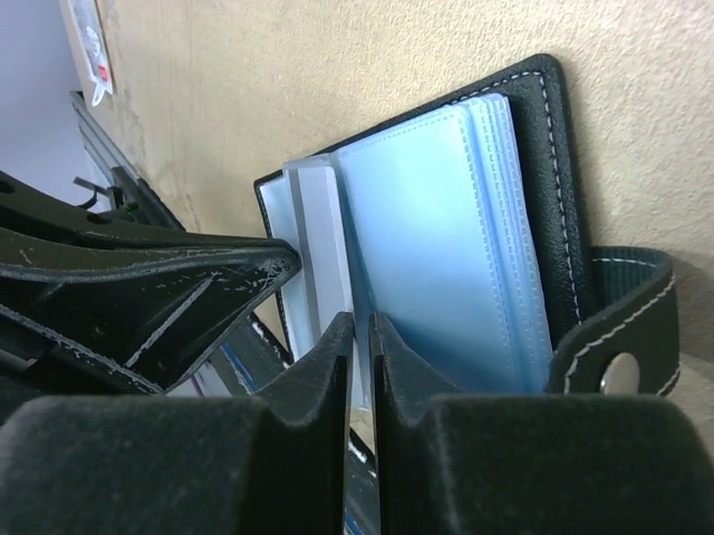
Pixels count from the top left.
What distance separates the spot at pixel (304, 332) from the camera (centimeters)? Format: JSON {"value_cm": 20.4}
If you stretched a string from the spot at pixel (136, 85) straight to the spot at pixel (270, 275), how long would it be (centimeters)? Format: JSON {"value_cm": 25.3}
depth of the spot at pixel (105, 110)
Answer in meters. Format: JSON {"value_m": 0.461}
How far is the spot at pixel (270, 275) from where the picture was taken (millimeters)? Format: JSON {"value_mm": 181}
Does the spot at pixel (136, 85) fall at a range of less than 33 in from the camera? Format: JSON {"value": true}
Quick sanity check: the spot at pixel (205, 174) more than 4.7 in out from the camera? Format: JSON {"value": true}
